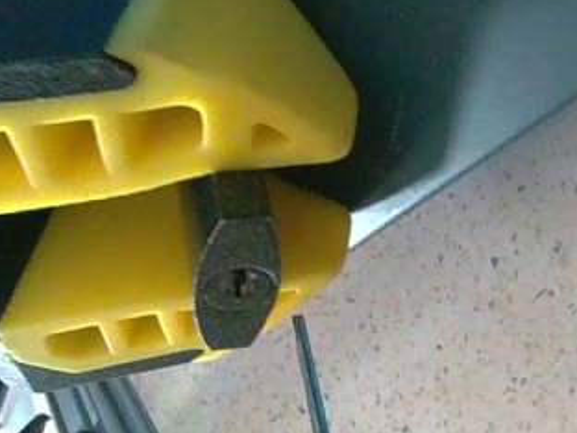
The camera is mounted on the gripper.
padlock pixel	(235,271)
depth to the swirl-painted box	Swirl-painted box not visible
distance the point at (248,63) to the point at (518,424)	7.3 in
